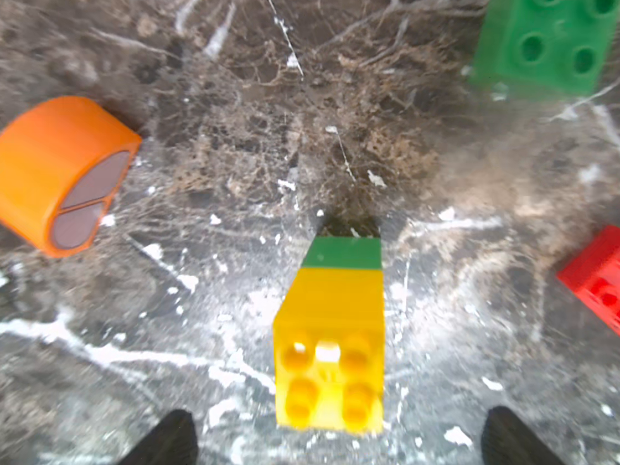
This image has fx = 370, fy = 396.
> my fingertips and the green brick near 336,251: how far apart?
about 7.3 centimetres
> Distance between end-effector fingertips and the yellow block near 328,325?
about 2.4 centimetres
